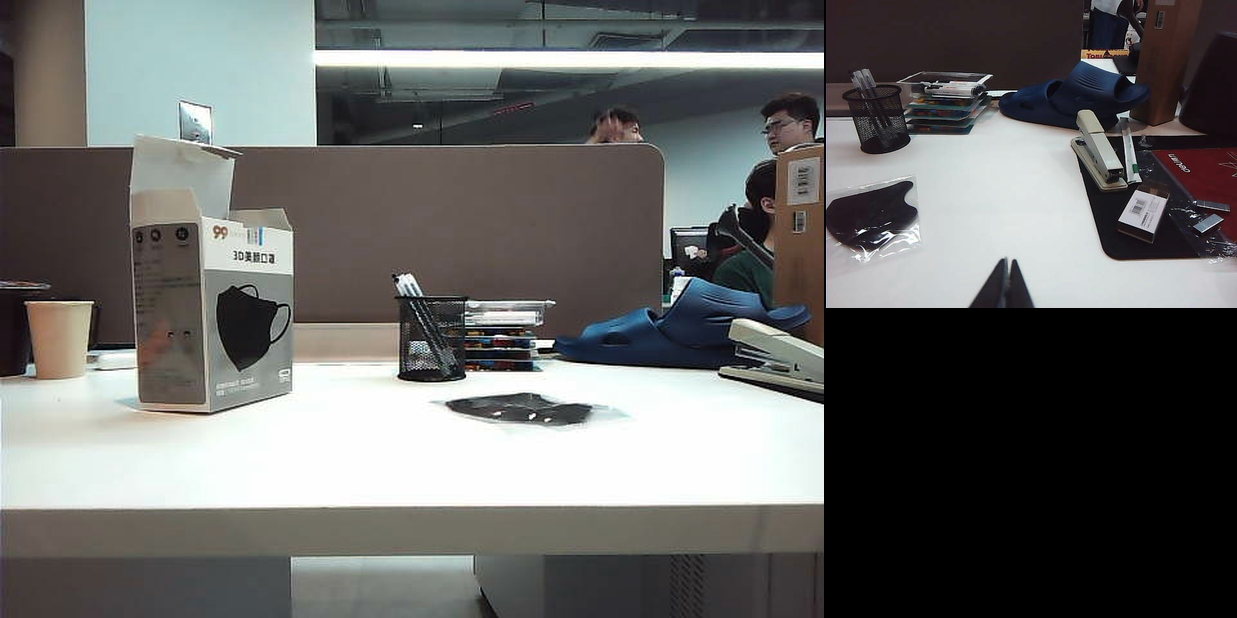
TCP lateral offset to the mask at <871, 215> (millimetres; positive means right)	-197
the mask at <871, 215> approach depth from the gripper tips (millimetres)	202
